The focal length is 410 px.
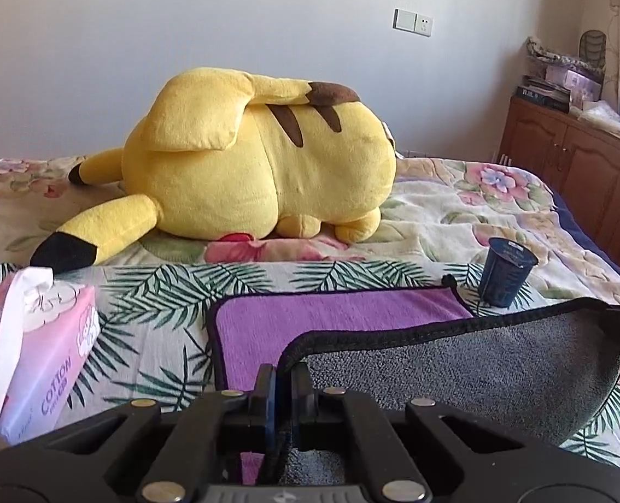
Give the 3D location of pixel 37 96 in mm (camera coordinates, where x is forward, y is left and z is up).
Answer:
(1162, 978, 589)

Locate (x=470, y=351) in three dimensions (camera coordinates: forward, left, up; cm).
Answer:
(19.9, -8.5, -5.1)

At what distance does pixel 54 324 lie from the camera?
233mm

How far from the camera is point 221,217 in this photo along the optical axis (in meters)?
0.477

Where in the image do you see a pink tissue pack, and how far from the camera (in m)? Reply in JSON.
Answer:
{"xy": [26, 354], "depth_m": 0.202}

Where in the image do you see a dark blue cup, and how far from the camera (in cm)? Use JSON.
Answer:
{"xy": [506, 279], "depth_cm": 42.2}

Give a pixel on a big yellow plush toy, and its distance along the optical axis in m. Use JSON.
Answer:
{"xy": [261, 169], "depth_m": 0.493}

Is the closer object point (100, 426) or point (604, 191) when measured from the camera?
point (100, 426)

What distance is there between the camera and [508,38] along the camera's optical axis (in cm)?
145.6

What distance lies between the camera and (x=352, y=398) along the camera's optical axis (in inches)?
3.86

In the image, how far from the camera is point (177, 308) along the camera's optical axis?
0.353 metres

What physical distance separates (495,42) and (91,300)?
1.796 metres

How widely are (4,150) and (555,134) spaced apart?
85.38 inches

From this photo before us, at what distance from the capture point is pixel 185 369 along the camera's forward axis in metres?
0.290

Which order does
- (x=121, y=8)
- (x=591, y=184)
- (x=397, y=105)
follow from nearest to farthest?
(x=121, y=8)
(x=591, y=184)
(x=397, y=105)

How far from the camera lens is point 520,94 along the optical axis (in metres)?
1.556

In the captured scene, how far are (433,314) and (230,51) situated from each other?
1.244m

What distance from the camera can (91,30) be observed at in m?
1.110

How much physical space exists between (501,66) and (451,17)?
330 millimetres

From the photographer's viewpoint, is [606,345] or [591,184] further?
[591,184]
